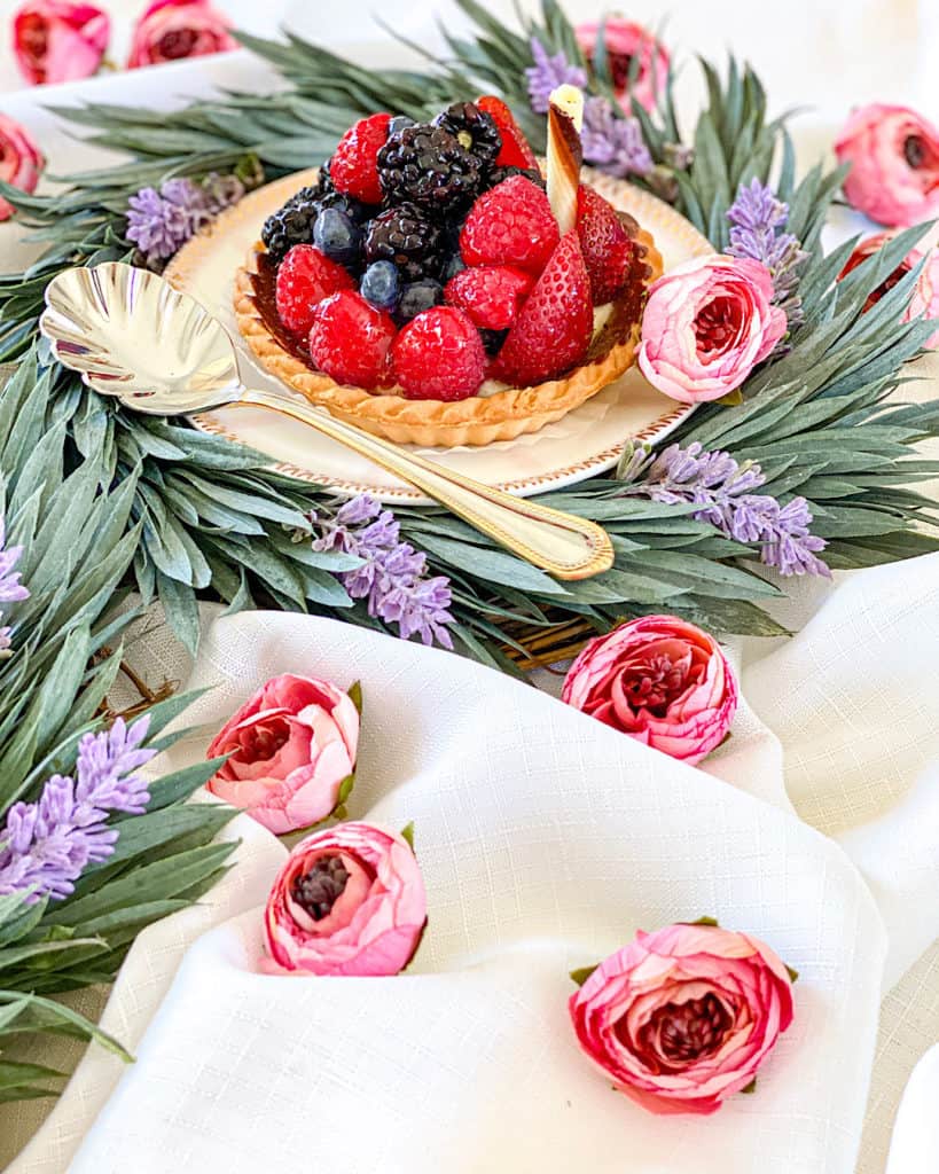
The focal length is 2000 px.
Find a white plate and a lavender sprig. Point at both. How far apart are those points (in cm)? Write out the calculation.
White plate: pixel (486, 462), depth ~ 50.0 cm
Lavender sprig: pixel (729, 503), depth ~ 47.0 cm
Gap across the image ~ 5.8 cm
Depth gap = 50.0 - 47.0 = 3.0 cm
Distance = sqrt(gap across the image**2 + depth gap**2) = sqrt(5.8**2 + 3.0**2) = 6.5 cm
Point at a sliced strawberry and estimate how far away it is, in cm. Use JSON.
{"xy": [550, 322], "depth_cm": 49.4}
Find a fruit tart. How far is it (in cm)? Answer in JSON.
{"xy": [450, 281], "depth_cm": 50.7}
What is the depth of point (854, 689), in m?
0.458
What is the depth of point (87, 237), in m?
0.553
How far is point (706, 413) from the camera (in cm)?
51.0
